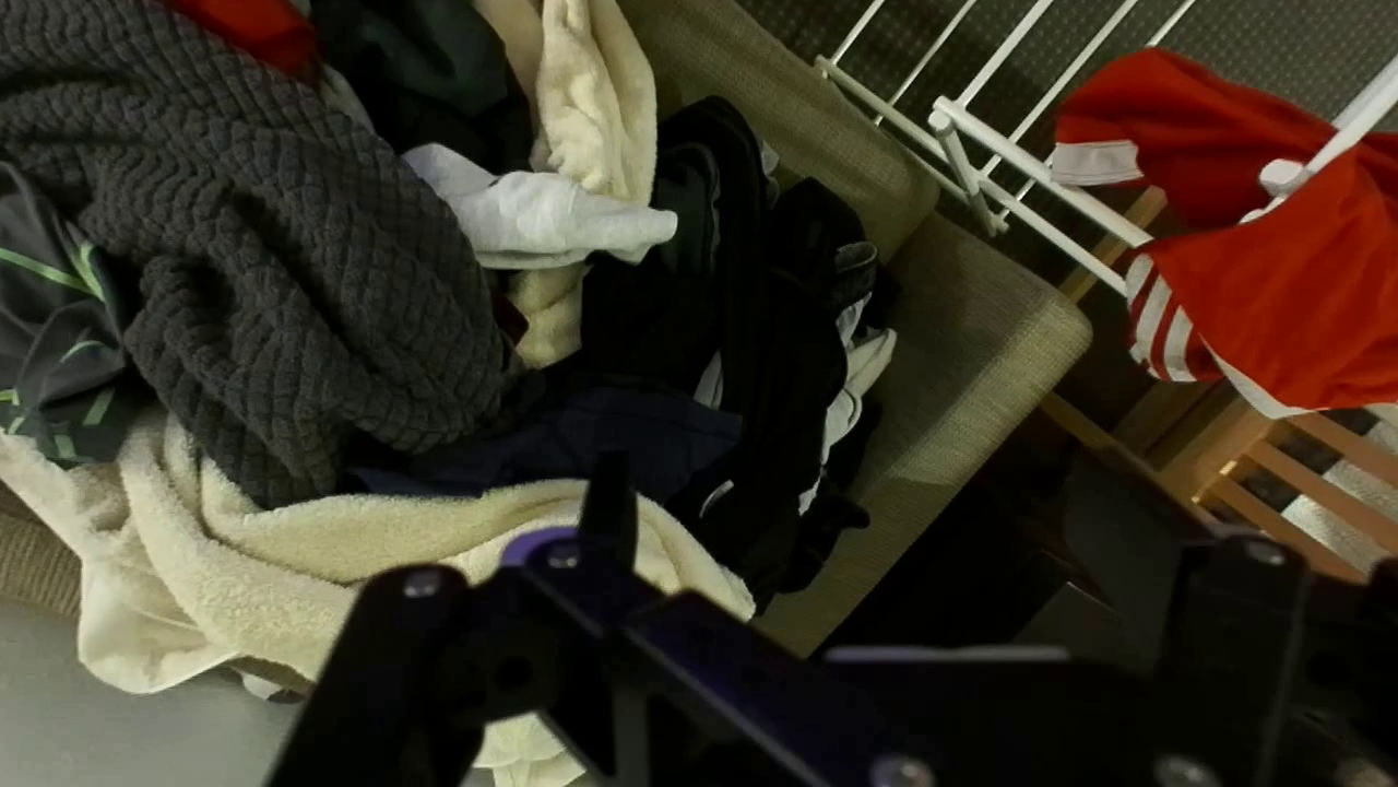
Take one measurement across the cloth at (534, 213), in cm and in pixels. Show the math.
Real span ~ 7.3 cm
Edges: (521, 269), (544, 173)
Span in the image = sqrt((544 - 521)**2 + (269 - 173)**2) = 99 px
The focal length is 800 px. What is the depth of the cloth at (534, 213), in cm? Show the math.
Distance from the camera = focal length * real span / span in the image = 800 * 7.3 / 99 = 59.0 cm
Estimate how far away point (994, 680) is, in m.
0.09
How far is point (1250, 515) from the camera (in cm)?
103.8
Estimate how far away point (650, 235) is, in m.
0.61
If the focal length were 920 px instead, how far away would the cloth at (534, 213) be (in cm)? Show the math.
Distance from the camera = focal length * real span / span in the image = 920 * 7.3 / 99 = 67.8 cm
